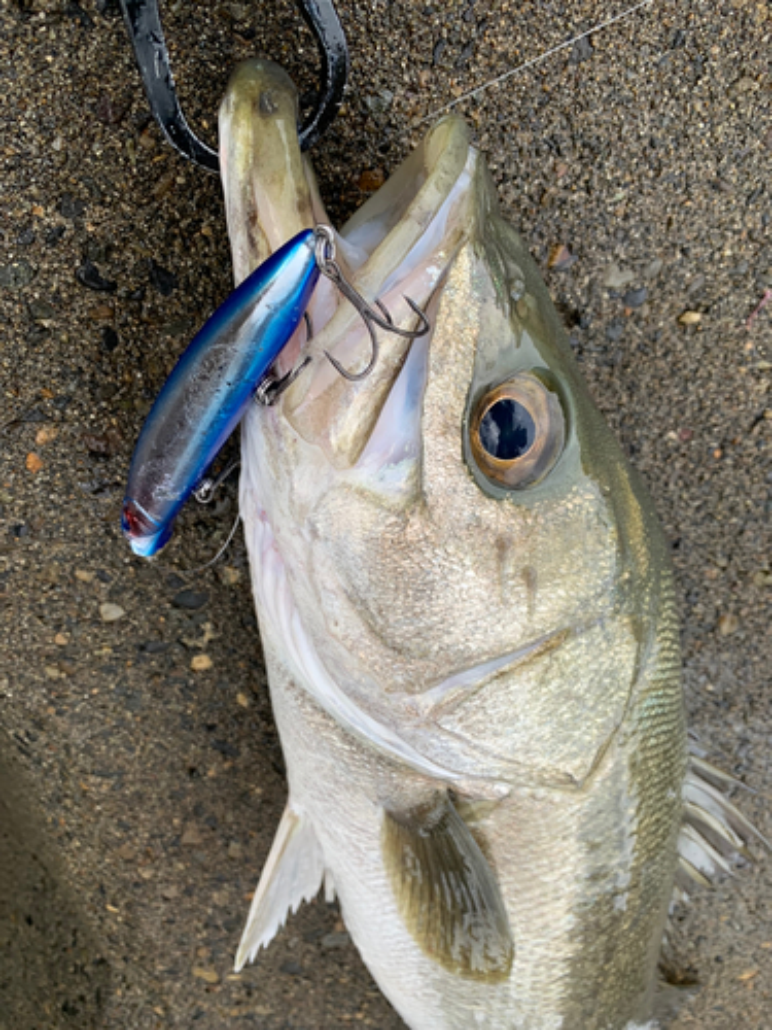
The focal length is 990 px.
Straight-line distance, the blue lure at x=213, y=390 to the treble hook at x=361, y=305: 4 centimetres.
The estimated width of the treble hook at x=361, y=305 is 2 centimetres.
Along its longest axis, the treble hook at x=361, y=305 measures 3 centimetres.
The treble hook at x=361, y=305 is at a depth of 21 centimetres.
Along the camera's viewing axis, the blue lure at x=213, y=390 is 22 centimetres out.
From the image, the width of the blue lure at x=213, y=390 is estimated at 2 centimetres.
